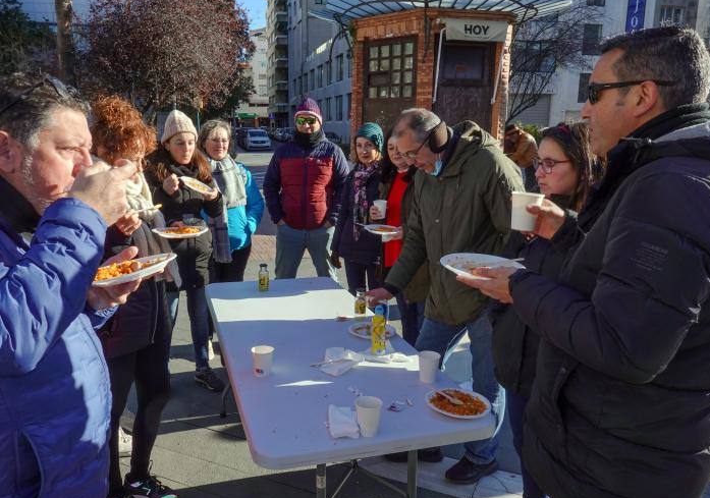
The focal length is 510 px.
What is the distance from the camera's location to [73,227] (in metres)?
1.20

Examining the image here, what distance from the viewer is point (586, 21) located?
986 inches

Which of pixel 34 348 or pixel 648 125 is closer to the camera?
pixel 34 348

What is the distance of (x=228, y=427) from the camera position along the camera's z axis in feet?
11.5

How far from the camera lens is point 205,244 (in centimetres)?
390

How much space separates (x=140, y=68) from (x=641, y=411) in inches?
614

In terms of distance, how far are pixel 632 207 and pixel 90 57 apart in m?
16.1

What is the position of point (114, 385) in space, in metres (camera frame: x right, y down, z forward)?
(-1.15, 0.65, 2.43)

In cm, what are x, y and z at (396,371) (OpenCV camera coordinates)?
(19, 55, 234)

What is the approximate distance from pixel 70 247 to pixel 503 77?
11.9 metres

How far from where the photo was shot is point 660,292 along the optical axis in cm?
117

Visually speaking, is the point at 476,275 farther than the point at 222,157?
No

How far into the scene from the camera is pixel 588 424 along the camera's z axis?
1.44 metres

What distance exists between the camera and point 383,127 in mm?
11929

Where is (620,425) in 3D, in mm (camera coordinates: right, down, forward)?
(700, 464, 1374)

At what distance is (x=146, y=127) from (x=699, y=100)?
2551mm

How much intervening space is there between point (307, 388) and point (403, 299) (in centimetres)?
188

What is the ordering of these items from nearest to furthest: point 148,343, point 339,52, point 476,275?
1. point 476,275
2. point 148,343
3. point 339,52

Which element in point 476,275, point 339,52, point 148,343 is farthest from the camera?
point 339,52

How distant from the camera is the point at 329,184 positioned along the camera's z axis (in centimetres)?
516

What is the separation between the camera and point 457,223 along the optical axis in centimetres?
295

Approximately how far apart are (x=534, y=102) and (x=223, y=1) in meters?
12.6

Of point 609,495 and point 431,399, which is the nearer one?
point 609,495
